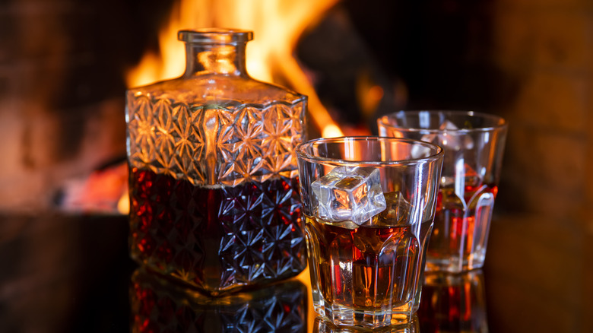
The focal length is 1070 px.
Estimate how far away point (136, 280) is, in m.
0.710
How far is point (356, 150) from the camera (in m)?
0.657
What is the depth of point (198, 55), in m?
0.699
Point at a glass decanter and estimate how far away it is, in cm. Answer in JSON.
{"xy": [217, 170], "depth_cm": 65.4}
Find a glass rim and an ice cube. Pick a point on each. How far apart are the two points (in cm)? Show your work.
Glass rim: pixel (339, 161), depth ≈ 59.6 cm
Ice cube: pixel (349, 195), depth ≈ 59.7 cm
Difference across the image ≈ 2.0 cm
Depth difference = 59.7 - 59.6 = 0.1 cm
Distance = √(difference across the image² + depth difference²) = √(2.0² + 0.1²) = 2.0 cm
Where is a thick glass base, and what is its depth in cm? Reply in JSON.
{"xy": [364, 315], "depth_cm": 61.8}
